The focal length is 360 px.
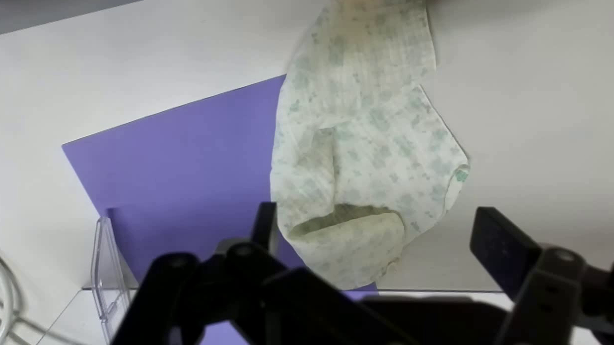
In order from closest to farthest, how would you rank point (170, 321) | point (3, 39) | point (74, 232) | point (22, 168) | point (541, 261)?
point (170, 321)
point (541, 261)
point (3, 39)
point (22, 168)
point (74, 232)

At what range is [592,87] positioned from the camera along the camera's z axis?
35.9cm

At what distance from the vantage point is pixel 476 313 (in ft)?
0.299

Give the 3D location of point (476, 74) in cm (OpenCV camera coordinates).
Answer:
(16.3, -9.5, 35.2)

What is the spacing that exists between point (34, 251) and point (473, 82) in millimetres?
494

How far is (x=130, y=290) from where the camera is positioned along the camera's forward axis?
0.421 metres

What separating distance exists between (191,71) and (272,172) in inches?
4.77

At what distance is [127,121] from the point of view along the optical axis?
35.6 cm

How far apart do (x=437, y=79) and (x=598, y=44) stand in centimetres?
15.2

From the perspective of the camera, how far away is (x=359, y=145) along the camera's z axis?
36.9 cm

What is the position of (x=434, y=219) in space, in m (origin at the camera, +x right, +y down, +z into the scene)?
(0.142, 0.053, 0.403)

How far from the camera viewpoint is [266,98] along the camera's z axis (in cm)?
35.4

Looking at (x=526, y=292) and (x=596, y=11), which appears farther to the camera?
(x=596, y=11)

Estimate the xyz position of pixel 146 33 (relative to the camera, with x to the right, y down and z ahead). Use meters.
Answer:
(-0.144, -0.125, 0.330)

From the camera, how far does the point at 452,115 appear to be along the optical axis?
1.199 feet

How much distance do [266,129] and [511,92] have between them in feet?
0.801

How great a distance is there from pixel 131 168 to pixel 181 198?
0.187 ft

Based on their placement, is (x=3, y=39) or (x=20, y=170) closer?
(x=3, y=39)

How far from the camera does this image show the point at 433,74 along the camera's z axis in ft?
1.147

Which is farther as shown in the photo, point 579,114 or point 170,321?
point 579,114

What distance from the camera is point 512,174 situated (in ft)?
1.278

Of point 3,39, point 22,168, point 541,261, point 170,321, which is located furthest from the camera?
point 22,168

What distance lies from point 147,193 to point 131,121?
0.076 meters
